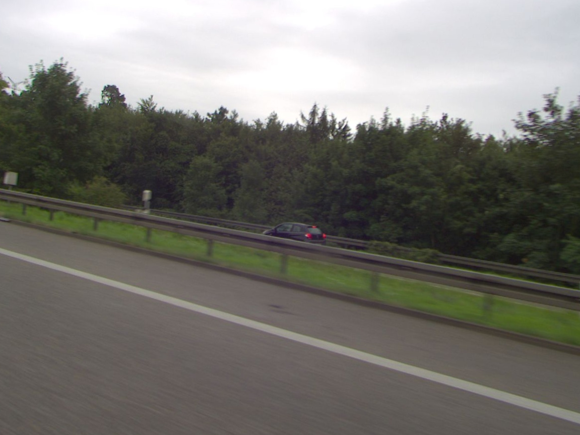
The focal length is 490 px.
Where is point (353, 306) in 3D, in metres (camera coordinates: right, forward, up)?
(1.04, 8.23, -1.41)

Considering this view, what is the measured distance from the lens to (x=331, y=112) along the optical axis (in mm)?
56634

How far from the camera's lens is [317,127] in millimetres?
54907

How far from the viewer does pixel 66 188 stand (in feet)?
80.1

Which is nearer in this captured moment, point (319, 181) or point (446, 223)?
point (446, 223)

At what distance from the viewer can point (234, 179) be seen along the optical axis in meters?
56.5

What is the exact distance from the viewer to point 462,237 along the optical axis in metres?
32.1

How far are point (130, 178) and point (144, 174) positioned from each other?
5.53 m

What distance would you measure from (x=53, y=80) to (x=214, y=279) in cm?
2087

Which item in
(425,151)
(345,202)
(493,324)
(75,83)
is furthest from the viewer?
(345,202)

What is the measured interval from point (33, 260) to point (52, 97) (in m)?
18.3

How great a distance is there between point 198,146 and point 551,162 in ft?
169

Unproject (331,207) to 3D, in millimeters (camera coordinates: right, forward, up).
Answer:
(3149, 37545, 778)

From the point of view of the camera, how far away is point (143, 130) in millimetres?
61031

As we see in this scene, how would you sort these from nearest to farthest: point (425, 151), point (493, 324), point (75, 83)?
point (493, 324) → point (75, 83) → point (425, 151)

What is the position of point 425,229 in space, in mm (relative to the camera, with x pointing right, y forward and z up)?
(8968, 33143, -737)

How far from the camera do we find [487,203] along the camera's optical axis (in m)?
30.2

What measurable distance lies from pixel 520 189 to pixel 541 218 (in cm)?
494

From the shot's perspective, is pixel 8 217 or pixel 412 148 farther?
pixel 412 148

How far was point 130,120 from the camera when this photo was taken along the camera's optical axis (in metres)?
69.2

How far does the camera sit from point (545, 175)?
28568 mm

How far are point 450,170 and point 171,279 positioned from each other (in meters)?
27.9

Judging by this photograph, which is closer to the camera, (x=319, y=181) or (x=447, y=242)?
(x=447, y=242)
